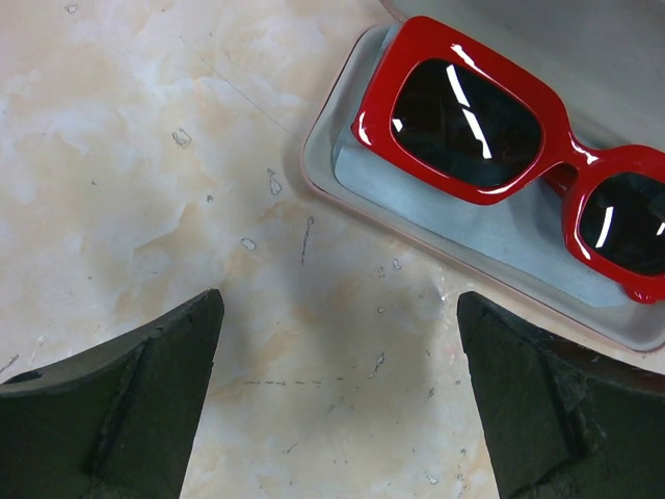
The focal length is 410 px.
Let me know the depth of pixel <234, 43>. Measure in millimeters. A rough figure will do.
155 mm
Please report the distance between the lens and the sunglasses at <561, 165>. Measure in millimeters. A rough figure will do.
146 mm
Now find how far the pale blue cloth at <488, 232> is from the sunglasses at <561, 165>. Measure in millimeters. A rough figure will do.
36 mm
